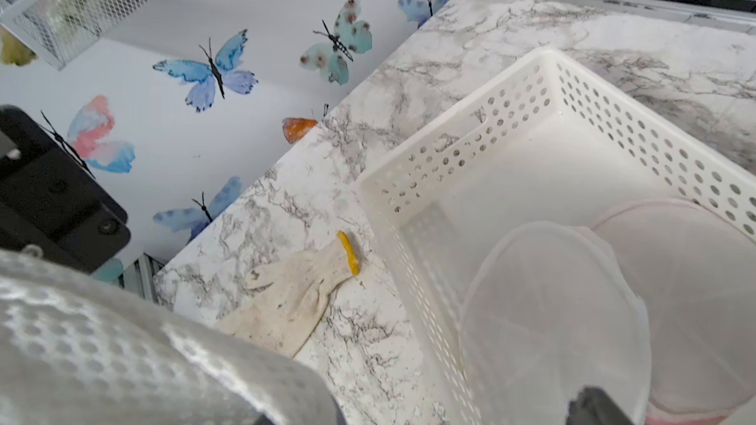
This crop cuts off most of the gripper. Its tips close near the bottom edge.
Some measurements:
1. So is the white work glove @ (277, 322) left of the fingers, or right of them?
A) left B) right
A)
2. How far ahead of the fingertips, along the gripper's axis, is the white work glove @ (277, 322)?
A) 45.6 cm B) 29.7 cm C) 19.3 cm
B)
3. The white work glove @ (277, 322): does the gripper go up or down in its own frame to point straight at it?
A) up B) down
B)
